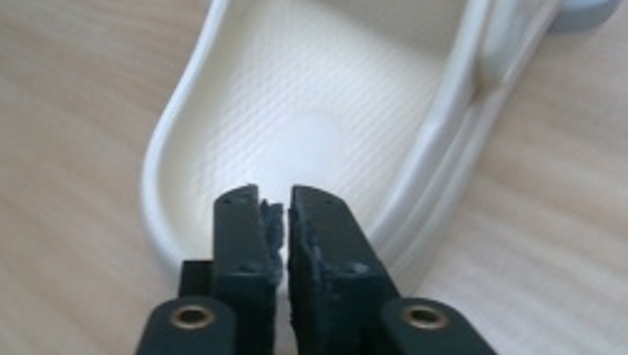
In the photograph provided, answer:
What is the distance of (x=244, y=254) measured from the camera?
81 millimetres

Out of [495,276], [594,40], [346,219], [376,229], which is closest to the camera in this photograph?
[346,219]

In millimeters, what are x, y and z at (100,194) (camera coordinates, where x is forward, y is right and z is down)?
(202, -84, 7)

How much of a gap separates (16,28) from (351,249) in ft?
0.82

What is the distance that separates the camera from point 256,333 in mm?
77

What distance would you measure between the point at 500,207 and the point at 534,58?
2.56 inches

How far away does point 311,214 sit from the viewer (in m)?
0.09

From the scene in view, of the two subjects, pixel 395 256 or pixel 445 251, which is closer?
pixel 395 256

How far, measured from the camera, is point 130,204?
0.653ft

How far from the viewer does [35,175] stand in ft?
0.69

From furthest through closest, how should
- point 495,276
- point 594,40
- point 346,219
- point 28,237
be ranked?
point 594,40
point 28,237
point 495,276
point 346,219

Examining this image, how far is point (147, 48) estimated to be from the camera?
0.24 metres

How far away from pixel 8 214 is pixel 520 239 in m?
0.19

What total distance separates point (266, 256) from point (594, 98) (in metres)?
0.17

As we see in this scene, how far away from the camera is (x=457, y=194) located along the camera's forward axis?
18.0 centimetres

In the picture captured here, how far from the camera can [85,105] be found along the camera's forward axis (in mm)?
227

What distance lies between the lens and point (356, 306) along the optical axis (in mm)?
77

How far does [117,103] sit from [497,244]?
158mm

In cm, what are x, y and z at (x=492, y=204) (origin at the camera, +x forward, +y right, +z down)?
(18.7, 5.7, 0.9)

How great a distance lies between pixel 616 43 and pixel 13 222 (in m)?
0.24

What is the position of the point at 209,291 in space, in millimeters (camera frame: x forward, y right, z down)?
(82, -16, 18)

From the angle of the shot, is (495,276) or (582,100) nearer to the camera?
(495,276)

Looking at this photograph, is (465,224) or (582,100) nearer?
(465,224)
